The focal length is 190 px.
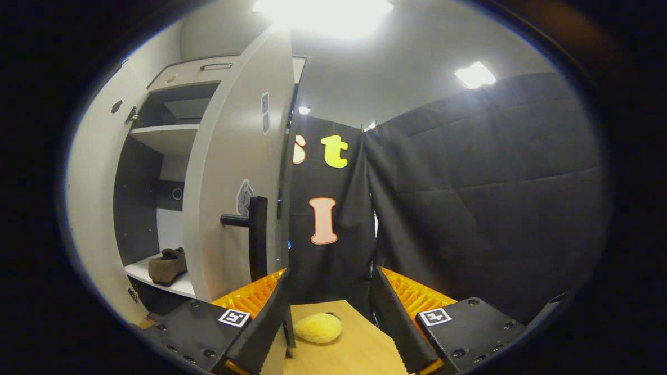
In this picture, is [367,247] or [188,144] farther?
[367,247]

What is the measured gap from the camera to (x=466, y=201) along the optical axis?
0.606 m

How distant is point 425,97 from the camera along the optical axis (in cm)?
103.8

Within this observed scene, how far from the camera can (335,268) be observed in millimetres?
970

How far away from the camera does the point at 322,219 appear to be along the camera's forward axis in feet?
3.353

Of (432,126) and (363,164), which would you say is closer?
(432,126)

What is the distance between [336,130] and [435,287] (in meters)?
1.271

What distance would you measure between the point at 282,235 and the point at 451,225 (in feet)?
2.285

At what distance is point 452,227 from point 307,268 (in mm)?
800

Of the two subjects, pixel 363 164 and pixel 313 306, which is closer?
pixel 313 306

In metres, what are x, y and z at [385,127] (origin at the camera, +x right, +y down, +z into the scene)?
(0.356, -0.470, 1.130)

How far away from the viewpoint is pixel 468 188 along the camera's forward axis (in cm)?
61.1

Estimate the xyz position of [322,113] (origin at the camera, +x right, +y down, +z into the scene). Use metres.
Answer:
(-0.079, -0.626, 1.237)

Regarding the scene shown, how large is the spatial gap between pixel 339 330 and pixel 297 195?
0.803 meters

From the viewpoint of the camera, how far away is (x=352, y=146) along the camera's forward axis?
1259mm

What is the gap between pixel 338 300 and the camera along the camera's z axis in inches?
36.24

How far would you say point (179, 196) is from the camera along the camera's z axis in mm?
467

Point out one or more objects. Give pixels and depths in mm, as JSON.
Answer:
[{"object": "yellow plush toy", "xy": [317, 328], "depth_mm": 429}]
